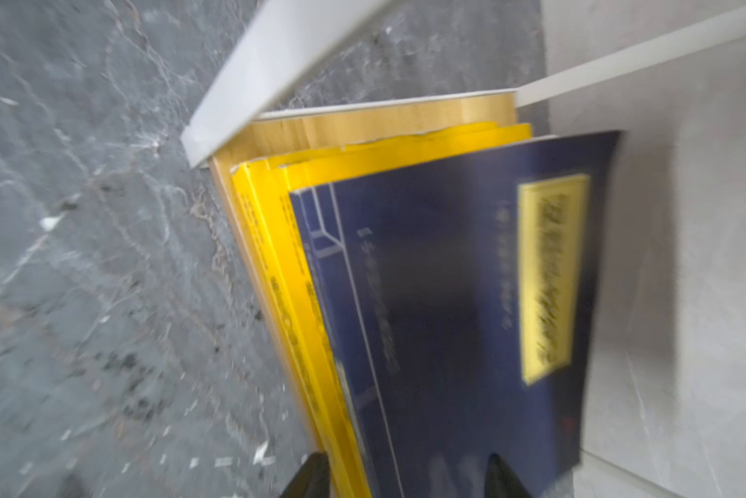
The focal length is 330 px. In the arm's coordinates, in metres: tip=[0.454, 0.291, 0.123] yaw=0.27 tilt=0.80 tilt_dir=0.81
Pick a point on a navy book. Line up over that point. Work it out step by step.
Navy book: pixel (442, 300)
Spot straight below the gripper: (313, 402)
Offset right in the picture ≈ 0.033 m
Offset up in the picture ≈ 0.041 m
Picture right, in the arm's axes = (cos(yaw), sin(yaw)) = (cos(0.27), sin(0.27)) = (0.964, 0.267)
Picture up, in the arm's axes = (-sin(yaw), cos(yaw)) = (-0.267, 0.964)
Move = offset right × picture right + offset up × picture up = 0.033 × (0.964, 0.267) + 0.041 × (-0.267, 0.964) = (0.021, 0.048) m
New position = tip + move = (0.454, 0.291) + (0.021, 0.048) = (0.475, 0.339) m
Distance to move = √(0.021² + 0.048²) = 0.052 m
Lined up already (within 0.02 m)? 0.052 ≥ 0.02, so no
